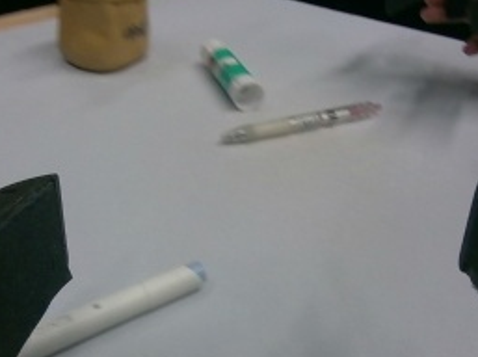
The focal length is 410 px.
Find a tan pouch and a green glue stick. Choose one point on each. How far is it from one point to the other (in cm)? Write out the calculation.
Tan pouch: pixel (103, 8), depth ≈ 32.6 cm
Green glue stick: pixel (242, 88), depth ≈ 30.9 cm
Offset in the image plane ≈ 13.2 cm
Depth offset = 32.6 − 30.9 = 1.7 cm
Distance = √(offset in the image plane² + depth offset²) = √(13.2² + 1.7²) = 13.3 cm
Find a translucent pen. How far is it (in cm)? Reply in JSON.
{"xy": [341, 114], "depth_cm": 32.0}
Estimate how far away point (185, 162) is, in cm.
25.9
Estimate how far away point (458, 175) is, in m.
0.275
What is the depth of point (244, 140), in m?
0.287
